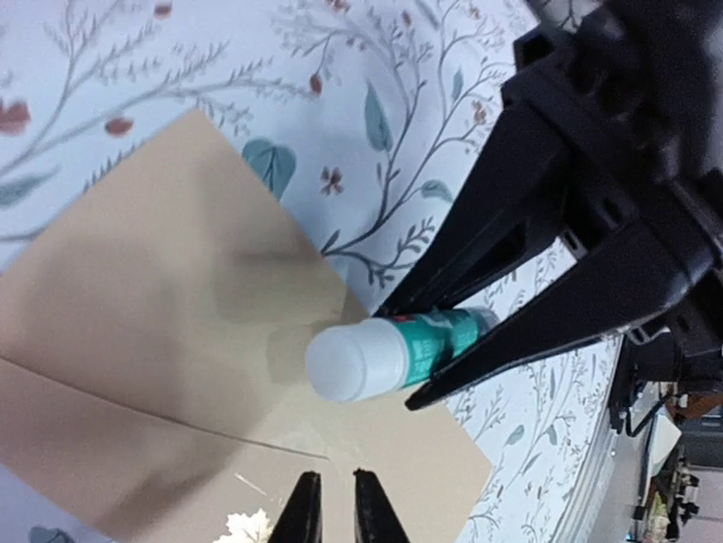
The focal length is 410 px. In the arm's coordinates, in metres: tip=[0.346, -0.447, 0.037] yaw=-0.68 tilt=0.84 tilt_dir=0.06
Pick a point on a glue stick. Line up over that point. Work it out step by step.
Glue stick: pixel (377, 357)
Where the gripper would land: (274, 453)
Offset right in the picture ≈ 0.000 m
Offset up in the picture ≈ 0.035 m
Picture right, in the arm's axes = (cos(yaw), sin(yaw)) = (cos(-0.68), sin(-0.68)) = (0.778, -0.629)
Picture up, in the arm's axes = (-sin(yaw), cos(yaw)) = (0.629, 0.778)
Move = offset right · picture right + offset up · picture up = 0.000 · (0.778, -0.629) + 0.035 · (0.629, 0.778) = (0.022, 0.027) m
New position = tip + move = (0.346, -0.447) + (0.022, 0.027) = (0.368, -0.420) m
Length of the move = √(0.022² + 0.027²) = 0.035 m
Lined up to begin with (within 0.02 m)? 0.035 ≥ 0.02, so no
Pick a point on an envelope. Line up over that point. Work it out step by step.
Envelope: pixel (133, 381)
Where the gripper would land: (274, 453)
Offset right in the picture ≈ -0.043 m
Offset up in the picture ≈ 0.026 m
Picture right, in the arm's axes = (cos(yaw), sin(yaw)) = (cos(-0.68), sin(-0.68)) = (0.778, -0.629)
Picture up, in the arm's axes = (-sin(yaw), cos(yaw)) = (0.629, 0.778)
Move = offset right · picture right + offset up · picture up = -0.043 · (0.778, -0.629) + 0.026 · (0.629, 0.778) = (-0.017, 0.047) m
New position = tip + move = (0.346, -0.447) + (-0.017, 0.047) = (0.329, -0.400) m
Length of the move = √((-0.017)² + 0.047²) = 0.050 m
Lined up to begin with (within 0.02 m)? 0.050 ≥ 0.02, so no
